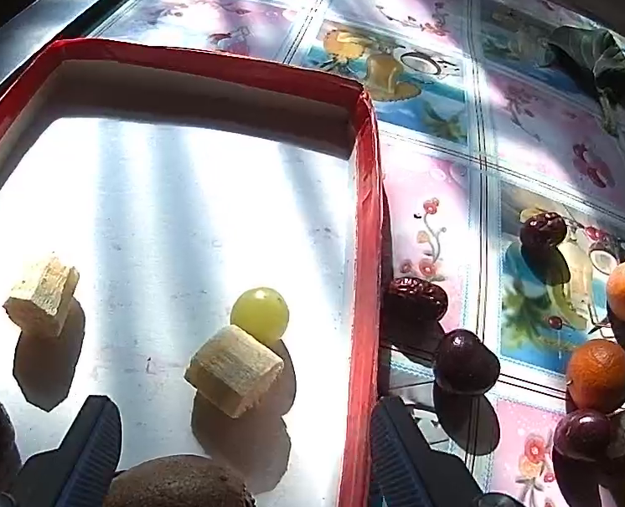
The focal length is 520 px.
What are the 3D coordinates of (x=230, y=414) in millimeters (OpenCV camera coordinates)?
(-28, 58, 177)

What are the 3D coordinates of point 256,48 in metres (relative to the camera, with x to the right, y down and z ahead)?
(-0.038, -0.152, 0.358)

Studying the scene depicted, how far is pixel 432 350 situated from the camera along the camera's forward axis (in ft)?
0.752

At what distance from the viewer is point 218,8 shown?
0.390 metres

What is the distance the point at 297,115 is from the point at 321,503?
0.710 ft

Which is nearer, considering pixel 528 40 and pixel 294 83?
pixel 294 83

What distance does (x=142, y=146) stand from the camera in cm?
27.0

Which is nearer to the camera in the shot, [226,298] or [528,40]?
[226,298]

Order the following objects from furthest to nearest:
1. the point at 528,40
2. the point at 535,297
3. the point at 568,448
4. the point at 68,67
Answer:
the point at 528,40 > the point at 68,67 > the point at 535,297 > the point at 568,448

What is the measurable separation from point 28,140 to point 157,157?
79 mm

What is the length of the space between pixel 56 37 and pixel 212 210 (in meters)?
0.208

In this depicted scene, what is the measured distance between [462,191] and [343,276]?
0.107 meters

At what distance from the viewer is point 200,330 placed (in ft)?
0.685

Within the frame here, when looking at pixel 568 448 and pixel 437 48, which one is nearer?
pixel 568 448

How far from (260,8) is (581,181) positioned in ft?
0.947

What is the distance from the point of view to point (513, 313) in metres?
0.252

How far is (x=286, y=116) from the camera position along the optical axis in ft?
0.990

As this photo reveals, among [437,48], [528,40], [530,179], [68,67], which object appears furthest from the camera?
[528,40]

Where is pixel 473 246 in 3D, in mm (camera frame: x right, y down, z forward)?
(89, -4, 275)

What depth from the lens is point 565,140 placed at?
1.196 feet

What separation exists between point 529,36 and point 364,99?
1.012 feet

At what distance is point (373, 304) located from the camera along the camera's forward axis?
20.2cm

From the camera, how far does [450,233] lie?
277mm
